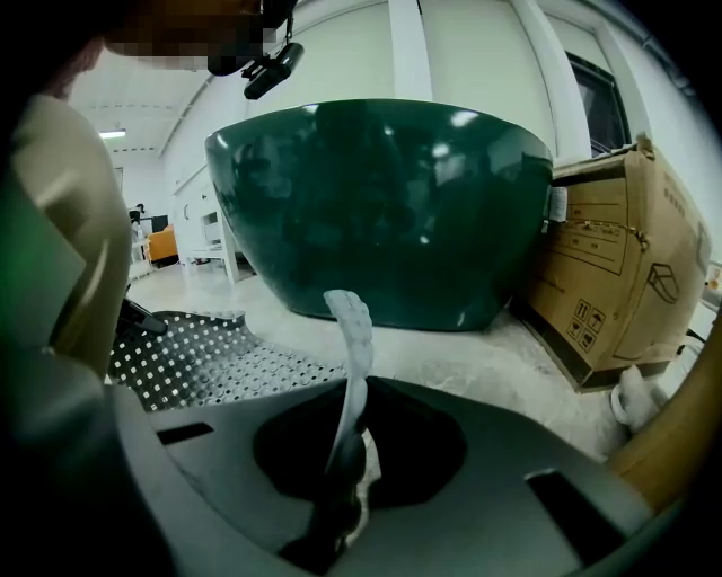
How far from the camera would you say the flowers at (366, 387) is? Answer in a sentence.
I'd need a view that shows the flowers, and this one doesn't.
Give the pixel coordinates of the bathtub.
(385, 203)
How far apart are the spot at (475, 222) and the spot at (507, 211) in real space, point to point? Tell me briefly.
Approximately 0.070 m.
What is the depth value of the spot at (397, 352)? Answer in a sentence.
That's 0.376 m.
